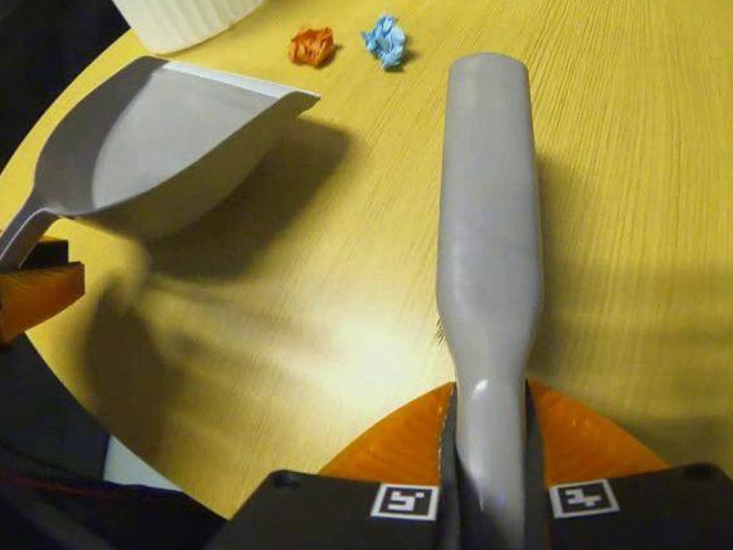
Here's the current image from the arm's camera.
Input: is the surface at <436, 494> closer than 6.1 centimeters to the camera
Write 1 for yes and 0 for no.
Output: 0
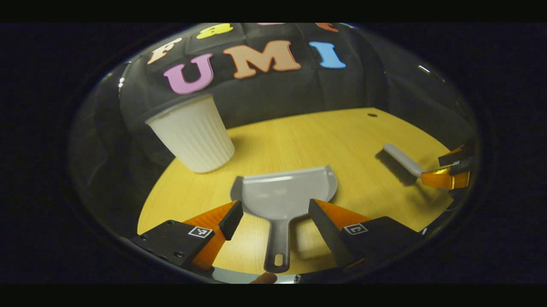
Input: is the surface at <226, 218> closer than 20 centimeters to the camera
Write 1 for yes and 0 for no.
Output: 1
